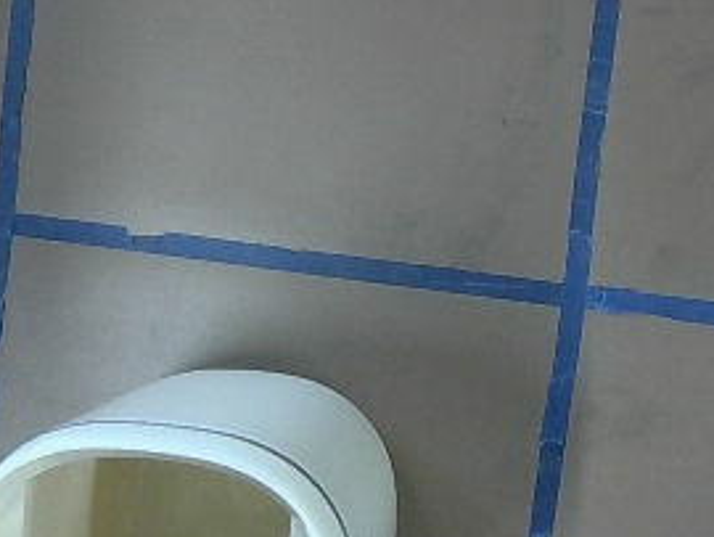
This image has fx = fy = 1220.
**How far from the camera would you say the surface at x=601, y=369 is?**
50.0 cm

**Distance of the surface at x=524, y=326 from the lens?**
50.4 cm

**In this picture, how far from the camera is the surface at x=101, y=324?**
53.9 cm

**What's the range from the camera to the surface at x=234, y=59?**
51.4 cm

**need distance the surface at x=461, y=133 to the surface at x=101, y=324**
17.3 cm

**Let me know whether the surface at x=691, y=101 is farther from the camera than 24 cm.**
Yep

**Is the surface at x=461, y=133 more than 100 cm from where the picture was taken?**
Nope

